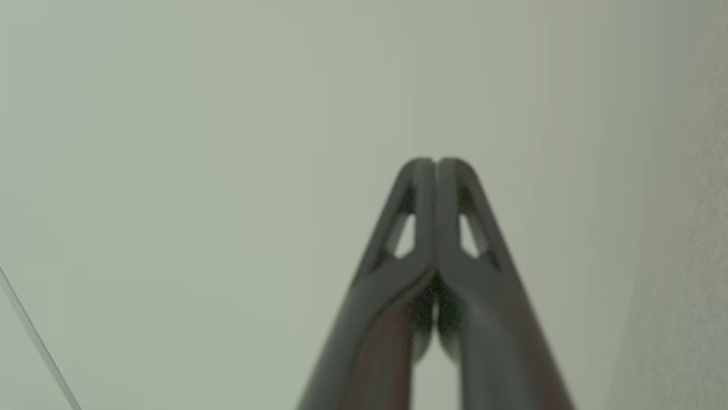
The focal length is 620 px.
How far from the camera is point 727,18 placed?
0.956 ft

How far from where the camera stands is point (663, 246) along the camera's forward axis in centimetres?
39.5

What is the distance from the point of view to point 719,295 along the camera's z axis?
0.30 metres

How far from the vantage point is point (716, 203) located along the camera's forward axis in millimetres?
303

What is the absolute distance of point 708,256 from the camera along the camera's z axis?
314 millimetres
